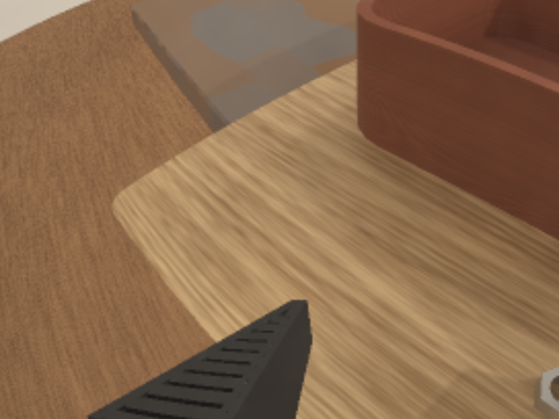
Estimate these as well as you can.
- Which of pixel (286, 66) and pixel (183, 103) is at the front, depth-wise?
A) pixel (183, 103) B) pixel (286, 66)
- B
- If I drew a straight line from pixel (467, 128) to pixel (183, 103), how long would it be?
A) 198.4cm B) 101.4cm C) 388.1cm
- A
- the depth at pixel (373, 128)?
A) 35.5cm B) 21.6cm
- B
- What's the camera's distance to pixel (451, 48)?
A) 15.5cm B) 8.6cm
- A
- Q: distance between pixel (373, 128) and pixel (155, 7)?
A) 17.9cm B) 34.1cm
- B
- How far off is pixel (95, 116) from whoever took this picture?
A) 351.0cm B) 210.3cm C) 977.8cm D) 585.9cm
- B
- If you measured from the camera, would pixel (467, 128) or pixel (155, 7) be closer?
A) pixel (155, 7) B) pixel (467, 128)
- B
